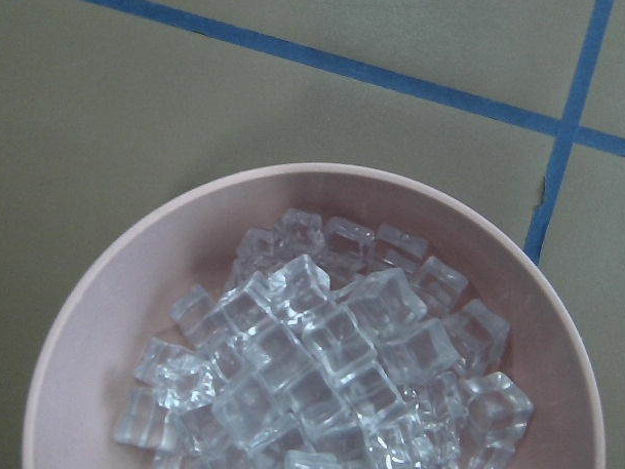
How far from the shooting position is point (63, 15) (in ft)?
0.880

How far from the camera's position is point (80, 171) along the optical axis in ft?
0.868

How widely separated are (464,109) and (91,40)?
213 millimetres

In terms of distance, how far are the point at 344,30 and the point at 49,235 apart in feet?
0.658

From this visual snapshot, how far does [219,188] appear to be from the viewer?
0.544 ft

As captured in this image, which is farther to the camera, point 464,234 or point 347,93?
point 347,93

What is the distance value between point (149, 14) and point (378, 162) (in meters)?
0.154

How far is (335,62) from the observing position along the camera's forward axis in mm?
266

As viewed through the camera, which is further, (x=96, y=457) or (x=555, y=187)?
(x=555, y=187)

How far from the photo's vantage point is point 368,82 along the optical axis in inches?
10.44

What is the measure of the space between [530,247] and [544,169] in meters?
0.044

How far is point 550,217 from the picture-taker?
0.262 metres

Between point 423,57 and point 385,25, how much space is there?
28mm

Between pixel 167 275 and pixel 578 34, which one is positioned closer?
pixel 167 275

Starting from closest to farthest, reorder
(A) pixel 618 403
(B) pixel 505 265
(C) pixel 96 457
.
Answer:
(B) pixel 505 265 → (C) pixel 96 457 → (A) pixel 618 403

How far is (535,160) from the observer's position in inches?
10.37

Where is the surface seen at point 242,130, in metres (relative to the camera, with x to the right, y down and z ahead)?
(-0.039, -0.058, 0.264)

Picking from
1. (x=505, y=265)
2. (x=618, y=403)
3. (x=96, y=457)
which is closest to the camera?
(x=505, y=265)

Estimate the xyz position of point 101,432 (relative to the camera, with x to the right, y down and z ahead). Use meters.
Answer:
(-0.091, 0.086, 0.204)

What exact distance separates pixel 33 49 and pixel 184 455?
23.4 cm

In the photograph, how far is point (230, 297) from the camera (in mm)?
209

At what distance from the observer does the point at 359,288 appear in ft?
0.682

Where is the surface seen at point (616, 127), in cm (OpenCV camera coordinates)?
(16.8, -5.9, 26.4)
